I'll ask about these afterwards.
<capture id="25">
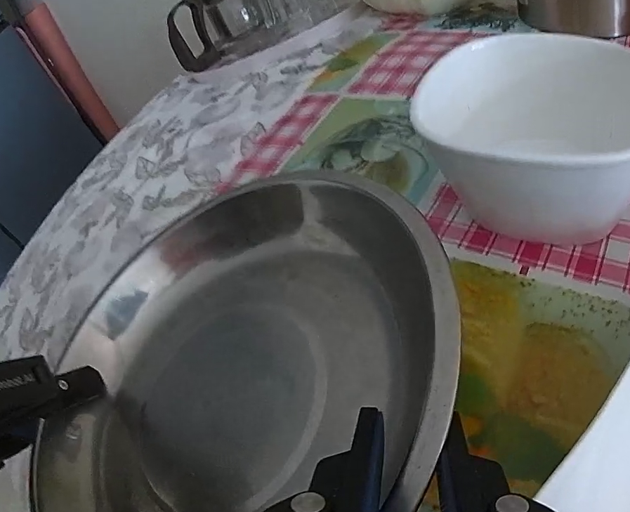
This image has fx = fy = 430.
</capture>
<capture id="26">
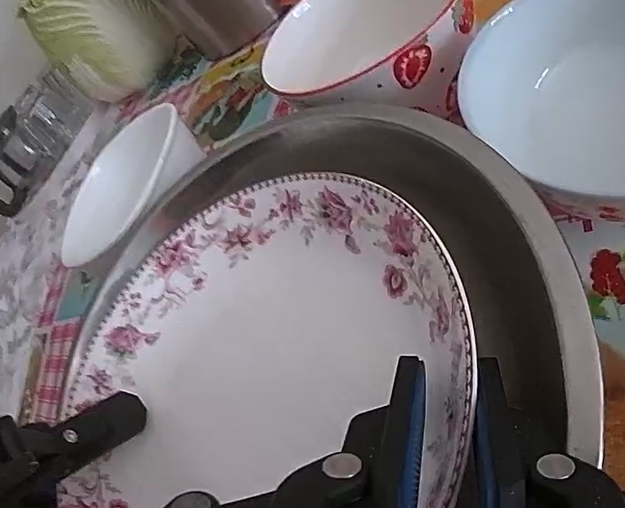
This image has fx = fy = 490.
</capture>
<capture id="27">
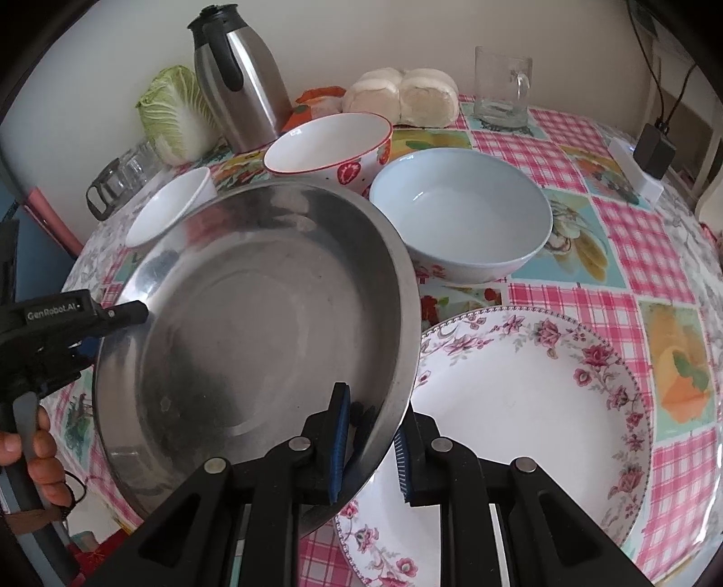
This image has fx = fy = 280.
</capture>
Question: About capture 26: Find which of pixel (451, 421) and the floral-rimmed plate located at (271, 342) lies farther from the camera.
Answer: the floral-rimmed plate located at (271, 342)

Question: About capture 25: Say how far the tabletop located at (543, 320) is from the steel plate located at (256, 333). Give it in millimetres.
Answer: 130 mm

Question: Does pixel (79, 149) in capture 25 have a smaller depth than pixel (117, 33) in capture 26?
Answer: no

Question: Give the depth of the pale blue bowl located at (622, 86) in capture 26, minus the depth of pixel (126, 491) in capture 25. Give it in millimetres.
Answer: -28 mm

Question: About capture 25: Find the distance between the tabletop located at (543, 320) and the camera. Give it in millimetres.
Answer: 157 mm

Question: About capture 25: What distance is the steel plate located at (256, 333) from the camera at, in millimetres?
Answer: 203 mm

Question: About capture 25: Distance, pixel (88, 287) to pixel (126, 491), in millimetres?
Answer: 200 mm

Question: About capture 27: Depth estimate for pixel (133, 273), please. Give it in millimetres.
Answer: 169 mm

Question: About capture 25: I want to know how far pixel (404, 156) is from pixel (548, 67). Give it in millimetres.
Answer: 103 mm

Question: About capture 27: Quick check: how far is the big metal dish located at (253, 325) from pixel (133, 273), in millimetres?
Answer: 130 mm

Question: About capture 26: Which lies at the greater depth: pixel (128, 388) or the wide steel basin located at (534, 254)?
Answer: pixel (128, 388)

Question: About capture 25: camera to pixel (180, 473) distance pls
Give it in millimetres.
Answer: 176 mm

